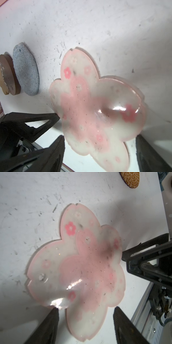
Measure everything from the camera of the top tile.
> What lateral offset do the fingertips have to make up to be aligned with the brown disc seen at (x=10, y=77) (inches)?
Probably 9.2 inches left.
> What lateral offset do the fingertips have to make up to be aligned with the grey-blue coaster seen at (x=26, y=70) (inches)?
Probably 5.9 inches left.
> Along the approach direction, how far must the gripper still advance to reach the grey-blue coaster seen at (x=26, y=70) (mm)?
131 millimeters from the fingertips.
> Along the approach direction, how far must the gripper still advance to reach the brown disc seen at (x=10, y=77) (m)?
0.177 meters from the fingertips.
